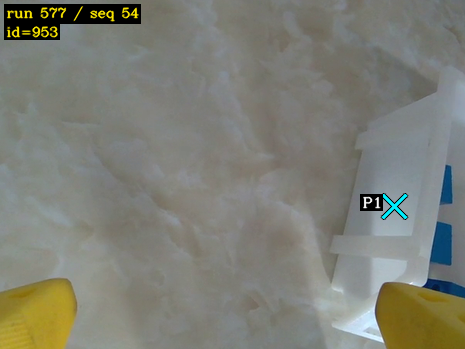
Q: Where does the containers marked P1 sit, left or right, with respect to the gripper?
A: Right
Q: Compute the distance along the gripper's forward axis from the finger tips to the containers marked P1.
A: 10 cm
